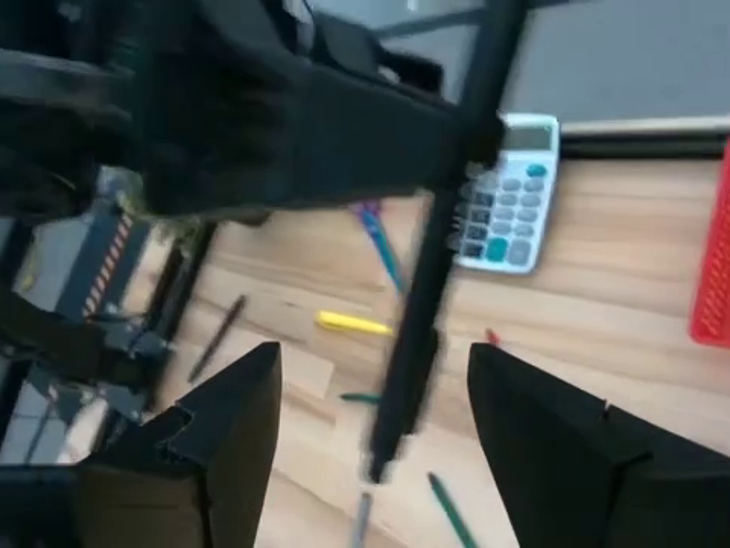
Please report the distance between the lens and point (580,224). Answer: 45 centimetres
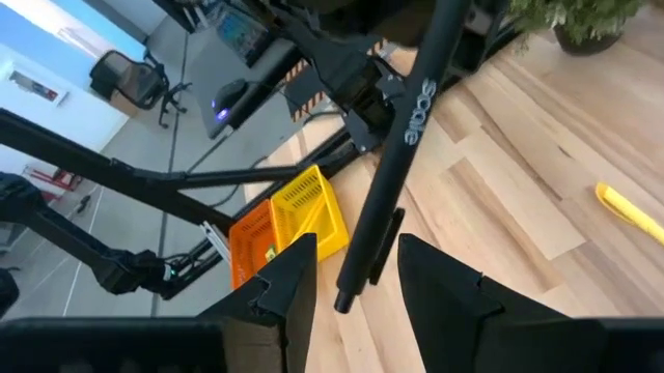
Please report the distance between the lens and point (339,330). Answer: 48 centimetres
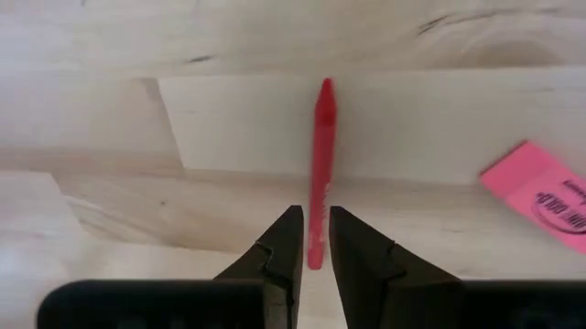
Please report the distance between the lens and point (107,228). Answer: 16 centimetres
